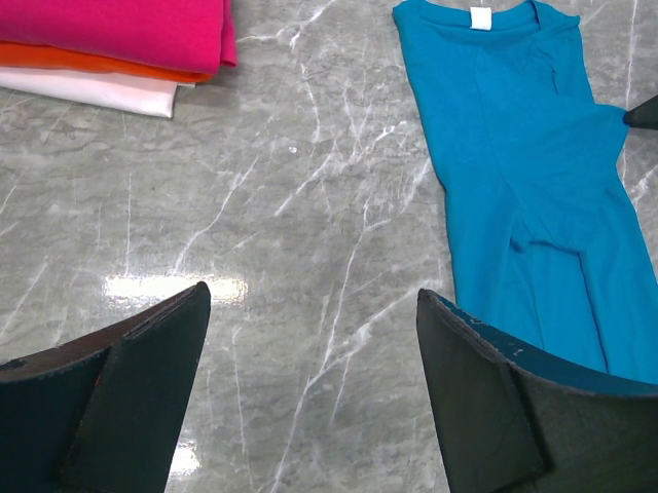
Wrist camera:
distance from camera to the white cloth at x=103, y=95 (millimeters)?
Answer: 336 millimeters.
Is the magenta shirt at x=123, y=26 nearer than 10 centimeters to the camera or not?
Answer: No.
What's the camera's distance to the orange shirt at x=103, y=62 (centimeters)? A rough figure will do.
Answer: 32 centimeters.
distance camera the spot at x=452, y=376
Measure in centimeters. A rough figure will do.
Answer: 11 centimeters.
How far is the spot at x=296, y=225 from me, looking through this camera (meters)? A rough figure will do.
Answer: 0.36 meters.
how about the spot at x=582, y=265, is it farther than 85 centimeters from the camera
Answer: No.
